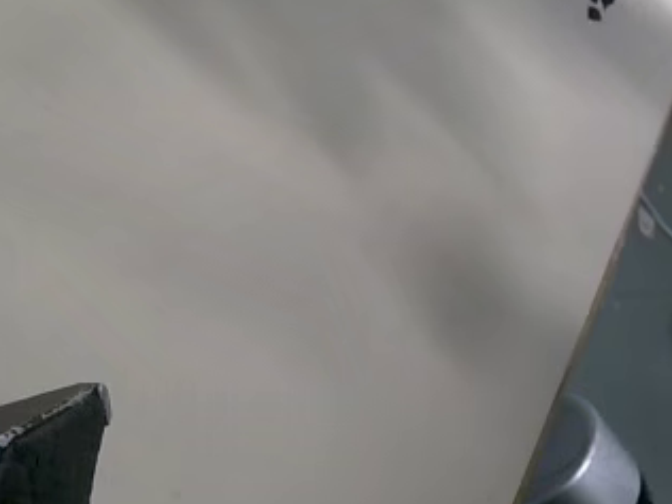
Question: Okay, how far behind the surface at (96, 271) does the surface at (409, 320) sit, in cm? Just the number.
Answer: 4.4

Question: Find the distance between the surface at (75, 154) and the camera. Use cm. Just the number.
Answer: 19.0

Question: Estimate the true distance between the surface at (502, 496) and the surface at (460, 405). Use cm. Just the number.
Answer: 2.5

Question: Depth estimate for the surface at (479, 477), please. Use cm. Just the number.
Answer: 20.5

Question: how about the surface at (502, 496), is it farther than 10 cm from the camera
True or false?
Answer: true

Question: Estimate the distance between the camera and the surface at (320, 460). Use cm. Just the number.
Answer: 18.1

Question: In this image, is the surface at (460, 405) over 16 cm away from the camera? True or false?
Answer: true

